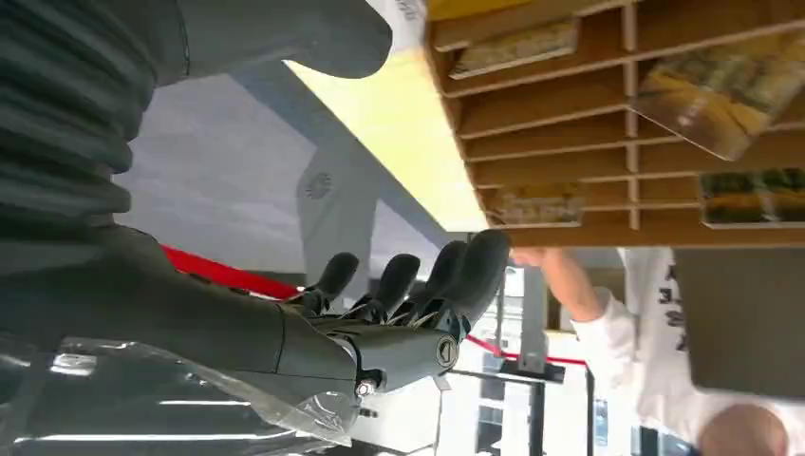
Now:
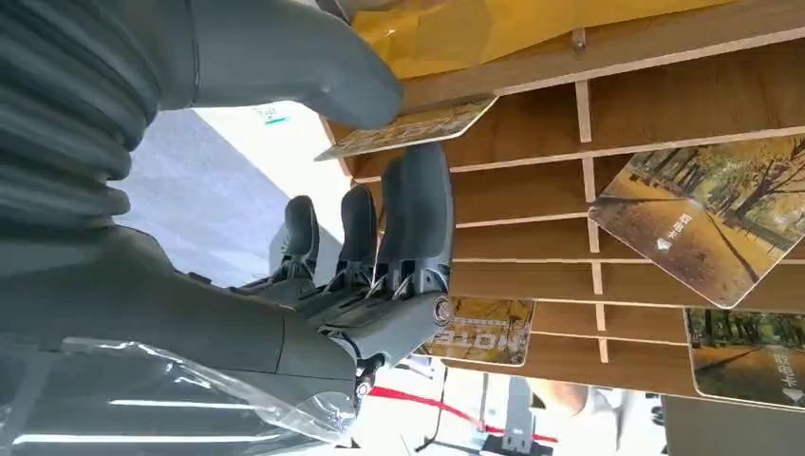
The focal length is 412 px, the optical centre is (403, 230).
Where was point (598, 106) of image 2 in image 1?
[642, 20]
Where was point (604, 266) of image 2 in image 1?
[638, 147]
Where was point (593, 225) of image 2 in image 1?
[632, 114]
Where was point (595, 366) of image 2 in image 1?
[627, 232]
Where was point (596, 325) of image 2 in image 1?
[630, 198]
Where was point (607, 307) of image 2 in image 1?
[638, 181]
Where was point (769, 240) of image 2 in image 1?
[760, 109]
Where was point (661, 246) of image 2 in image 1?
[684, 122]
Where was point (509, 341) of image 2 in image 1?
[566, 209]
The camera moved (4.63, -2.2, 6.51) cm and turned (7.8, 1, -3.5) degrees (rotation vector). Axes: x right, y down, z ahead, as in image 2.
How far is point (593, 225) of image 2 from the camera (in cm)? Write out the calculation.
Same point in image 1: (632, 114)
Lens distortion: small
With the camera's turn undone = (632, 114) rotated by (-7.8, -1, 3.5) degrees = (622, 187)
Disparity in y = 187 - 225 = -38 px
Pixels from centre = 187 - 230 = -43 px
Depth = (focal length * move down - pixels from centre * move ahead) / disparity = (412 * (-2.2) - (-43) * 6.51) / (-38) = (-906.4 - (-279.93)) / (-38) = -626.47 / (-38) = 16.5 cm
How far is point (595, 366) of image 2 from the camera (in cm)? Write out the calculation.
Same point in image 1: (627, 232)
Lens distortion: small
With the camera's turn undone = (627, 232) rotated by (-7.8, -1, 3.5) degrees = (618, 302)
Disparity in y = 302 - 366 = -64 px
Pixels from centre = 302 - 230 = 72 px
Depth = (focal length * move down - pixels from centre * move ahead) / disparity = (412 * (-2.2) - 72 * 6.51) / (-64) = (-906.4 - 468.72) / (-64) = -1375.12 / (-64) = 21.5 cm
